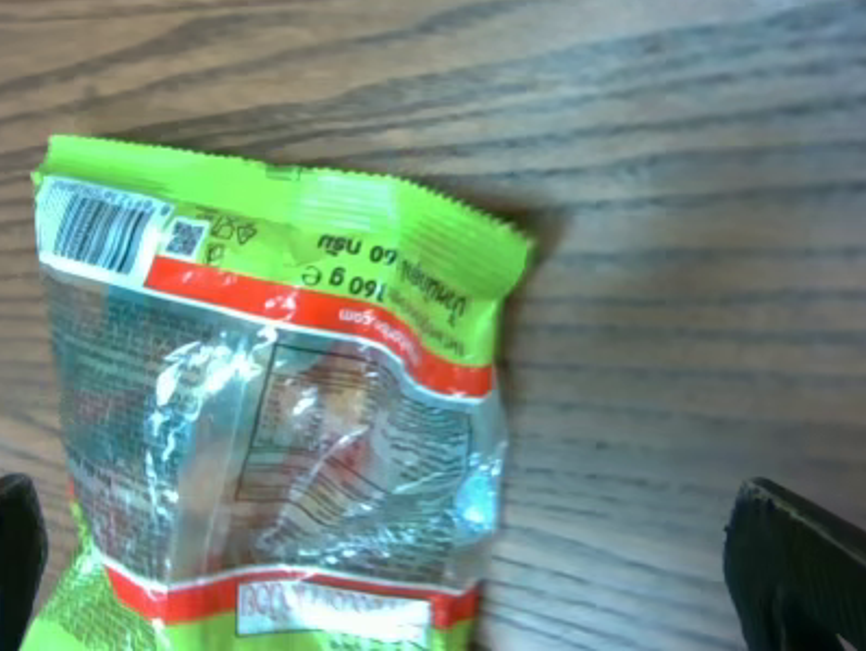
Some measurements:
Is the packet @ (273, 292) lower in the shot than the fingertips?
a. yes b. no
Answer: b
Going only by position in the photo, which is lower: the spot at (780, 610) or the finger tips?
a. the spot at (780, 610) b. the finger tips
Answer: a
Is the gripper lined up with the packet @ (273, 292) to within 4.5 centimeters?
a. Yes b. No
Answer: a
